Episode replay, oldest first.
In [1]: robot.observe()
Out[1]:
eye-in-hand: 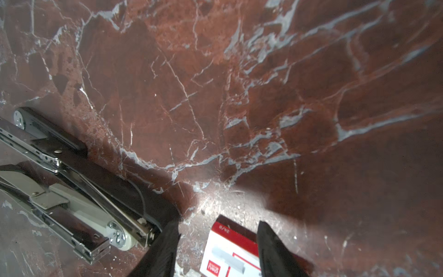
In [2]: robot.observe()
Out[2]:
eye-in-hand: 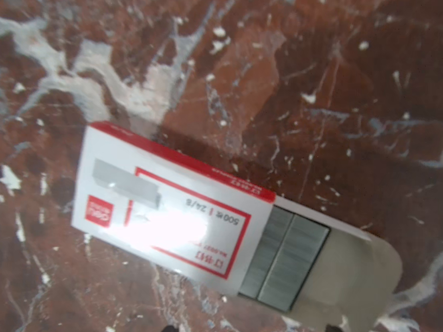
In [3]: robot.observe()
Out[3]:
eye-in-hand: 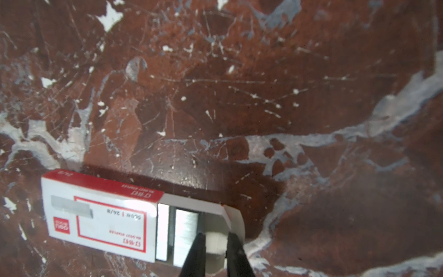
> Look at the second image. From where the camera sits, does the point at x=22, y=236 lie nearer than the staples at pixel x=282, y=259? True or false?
false
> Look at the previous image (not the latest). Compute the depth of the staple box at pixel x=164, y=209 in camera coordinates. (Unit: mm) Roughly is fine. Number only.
98
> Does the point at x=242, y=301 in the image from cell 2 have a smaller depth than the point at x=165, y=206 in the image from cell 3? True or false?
false
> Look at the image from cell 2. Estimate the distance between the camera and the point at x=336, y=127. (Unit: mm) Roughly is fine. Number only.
88
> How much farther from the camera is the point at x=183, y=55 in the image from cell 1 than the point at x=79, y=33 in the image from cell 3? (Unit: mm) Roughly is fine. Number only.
33
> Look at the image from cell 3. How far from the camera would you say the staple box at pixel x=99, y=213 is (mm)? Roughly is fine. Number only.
96
